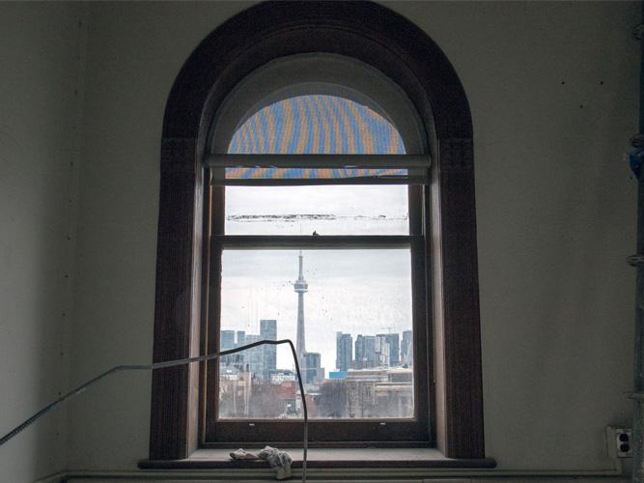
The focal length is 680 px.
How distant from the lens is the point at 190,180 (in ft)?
8.66

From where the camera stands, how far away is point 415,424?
2.71m

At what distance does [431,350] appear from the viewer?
2.75 metres

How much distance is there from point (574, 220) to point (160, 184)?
160 cm

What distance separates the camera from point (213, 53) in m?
2.72

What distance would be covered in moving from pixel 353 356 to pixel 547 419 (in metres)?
0.76

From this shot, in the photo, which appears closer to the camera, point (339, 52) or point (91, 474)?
point (91, 474)

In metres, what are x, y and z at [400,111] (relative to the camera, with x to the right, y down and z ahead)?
(0.33, -0.55, 2.91)

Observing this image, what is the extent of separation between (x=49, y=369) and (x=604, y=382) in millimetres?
2021

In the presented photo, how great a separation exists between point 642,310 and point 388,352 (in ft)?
3.11

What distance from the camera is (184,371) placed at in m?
2.52

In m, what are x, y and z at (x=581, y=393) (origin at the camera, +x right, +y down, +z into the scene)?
(0.96, 0.56, 2.54)

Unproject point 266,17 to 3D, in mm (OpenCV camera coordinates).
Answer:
(-222, -901, 2740)

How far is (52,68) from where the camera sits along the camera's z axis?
2422 millimetres

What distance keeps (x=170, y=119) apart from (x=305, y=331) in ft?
3.30

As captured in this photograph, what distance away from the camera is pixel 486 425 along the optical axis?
8.24 feet

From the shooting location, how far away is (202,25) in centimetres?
275

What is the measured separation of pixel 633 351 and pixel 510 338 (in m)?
0.45

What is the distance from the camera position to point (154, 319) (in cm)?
255
